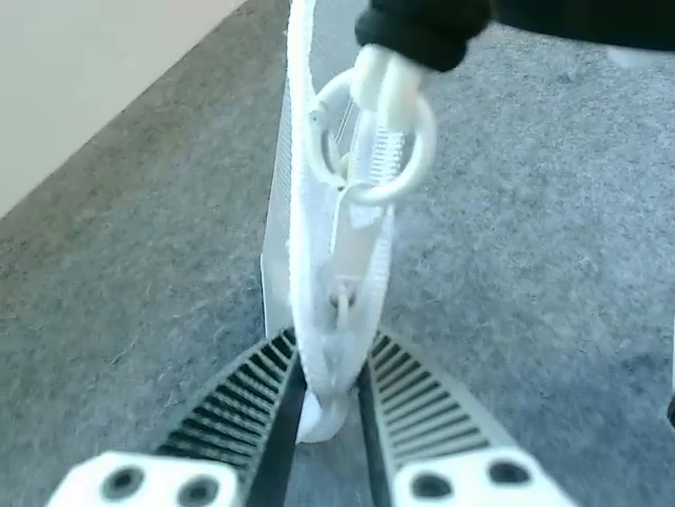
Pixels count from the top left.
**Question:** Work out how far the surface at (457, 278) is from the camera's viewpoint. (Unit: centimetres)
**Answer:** 29.3

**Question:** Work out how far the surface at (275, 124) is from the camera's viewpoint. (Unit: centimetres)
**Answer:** 40.9

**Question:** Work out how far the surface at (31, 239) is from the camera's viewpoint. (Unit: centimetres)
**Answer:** 40.7

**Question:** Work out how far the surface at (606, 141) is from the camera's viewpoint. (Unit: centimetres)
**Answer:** 31.8

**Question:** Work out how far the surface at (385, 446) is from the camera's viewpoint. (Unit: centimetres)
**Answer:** 7.7

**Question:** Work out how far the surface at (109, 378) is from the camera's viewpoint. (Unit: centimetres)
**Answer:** 31.4

